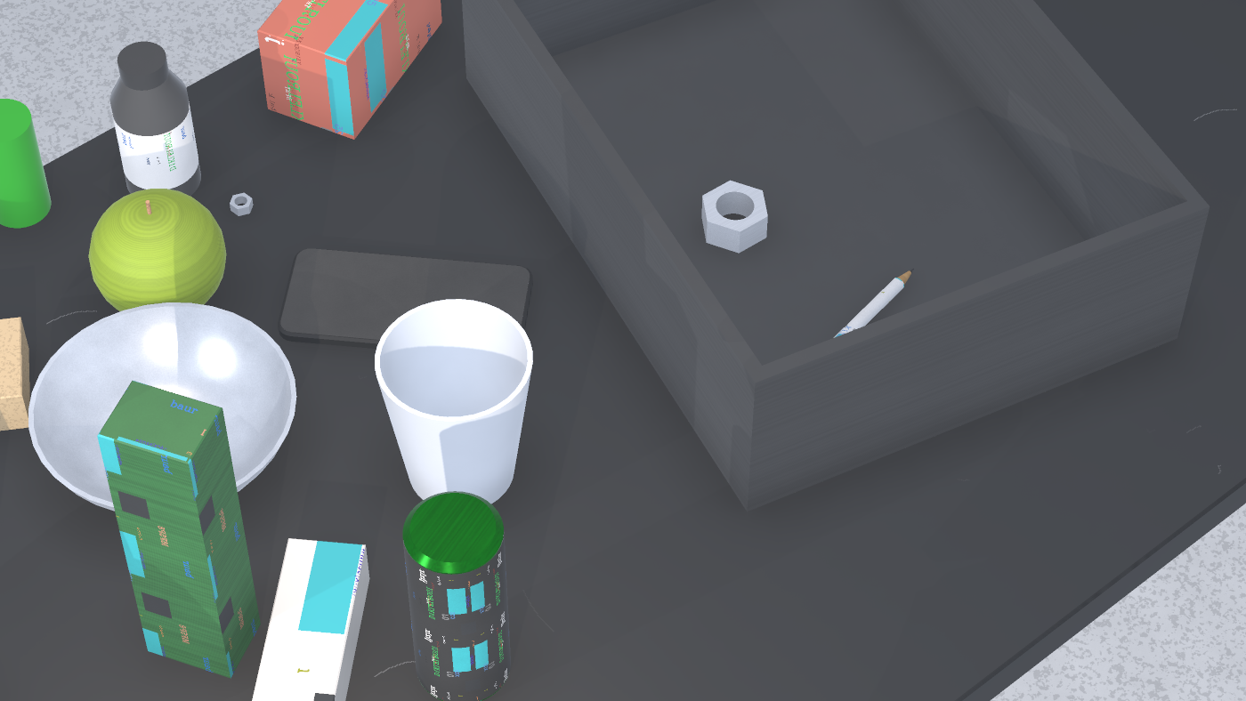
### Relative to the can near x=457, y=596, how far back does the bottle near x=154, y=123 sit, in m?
Around 0.27 m

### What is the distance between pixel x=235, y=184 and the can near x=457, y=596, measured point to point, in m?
Around 0.44 m

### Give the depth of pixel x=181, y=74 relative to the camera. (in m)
Around 3.07 m

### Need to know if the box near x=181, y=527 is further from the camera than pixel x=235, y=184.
No

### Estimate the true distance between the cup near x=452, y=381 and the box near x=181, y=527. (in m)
Around 0.24 m

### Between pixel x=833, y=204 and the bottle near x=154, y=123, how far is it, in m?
Around 0.43 m

